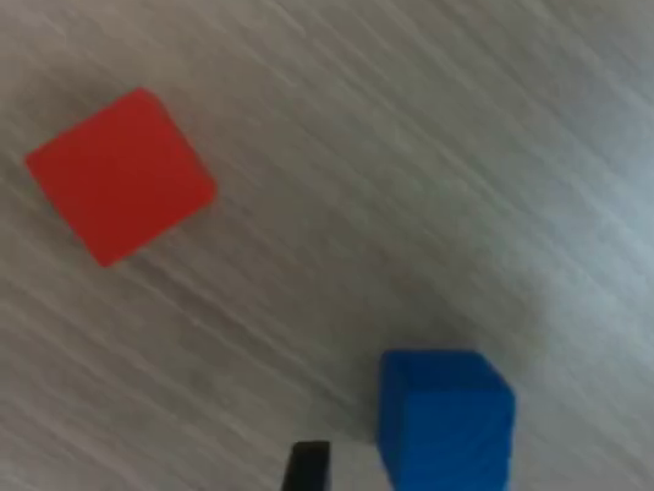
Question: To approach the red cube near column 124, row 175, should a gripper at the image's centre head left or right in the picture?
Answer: left

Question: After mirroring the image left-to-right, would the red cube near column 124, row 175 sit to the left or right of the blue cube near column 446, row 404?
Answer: right

